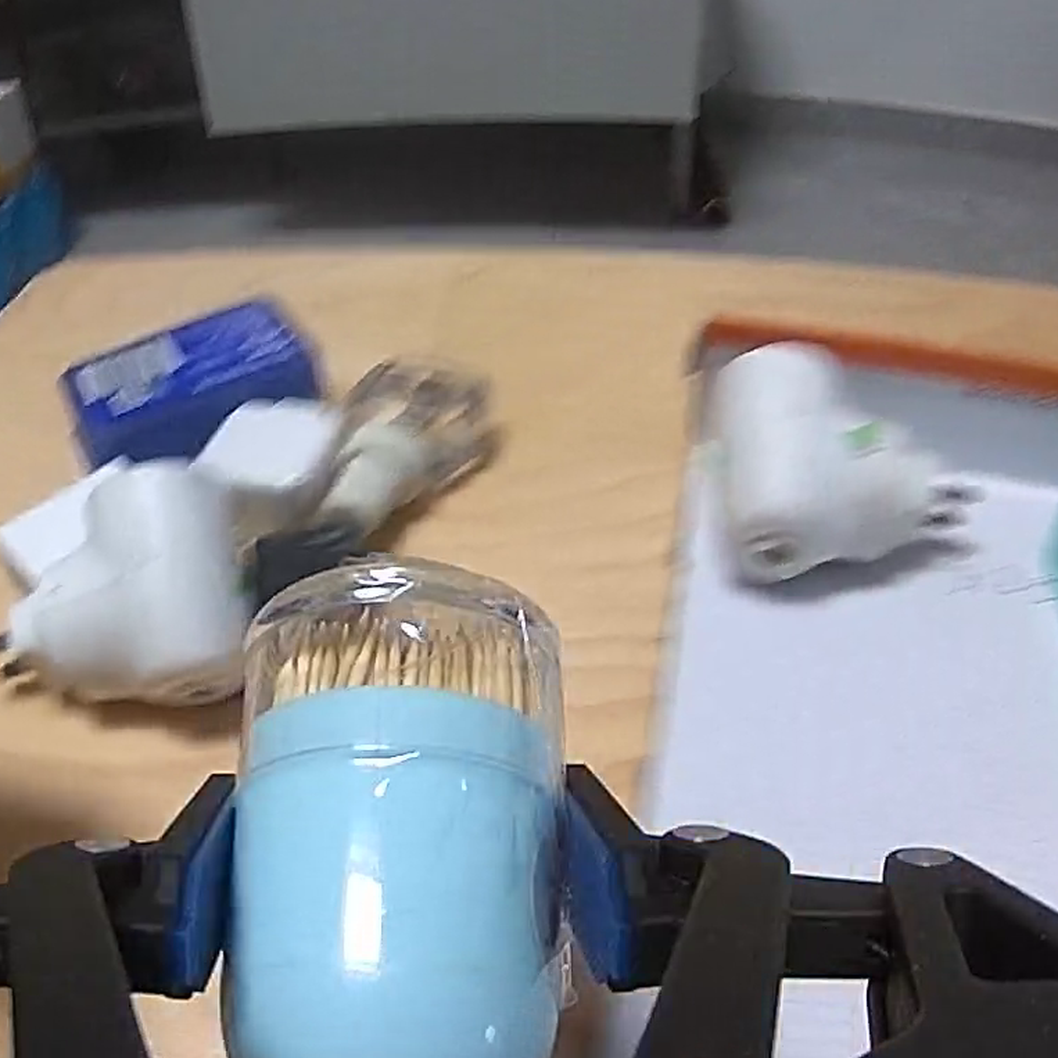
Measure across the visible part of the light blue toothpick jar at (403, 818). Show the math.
Real size ≈ 3.7 cm
Endpoints: (236, 816), (559, 821)
Size in the image = √((559 − 236)² + (821 − 816)²) = 323 px
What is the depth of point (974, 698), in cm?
25.1
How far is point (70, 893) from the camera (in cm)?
8.6
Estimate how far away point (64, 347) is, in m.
0.450
